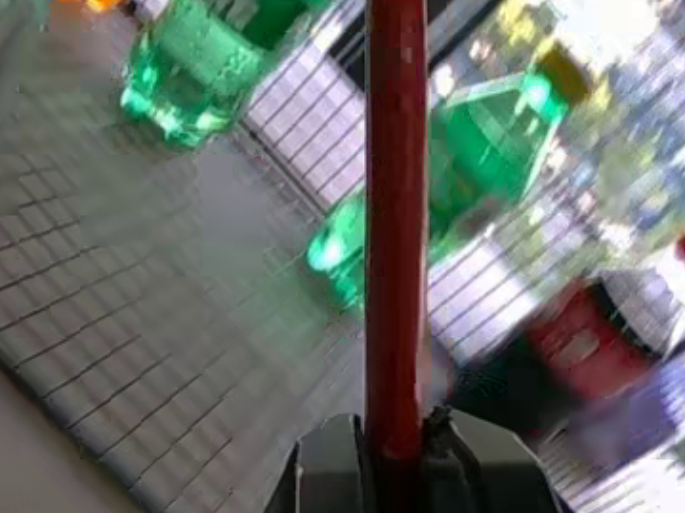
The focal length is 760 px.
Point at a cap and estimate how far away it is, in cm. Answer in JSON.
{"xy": [573, 73], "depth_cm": 33.1}
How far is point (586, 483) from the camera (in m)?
0.49
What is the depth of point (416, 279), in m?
0.08
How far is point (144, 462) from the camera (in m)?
0.24
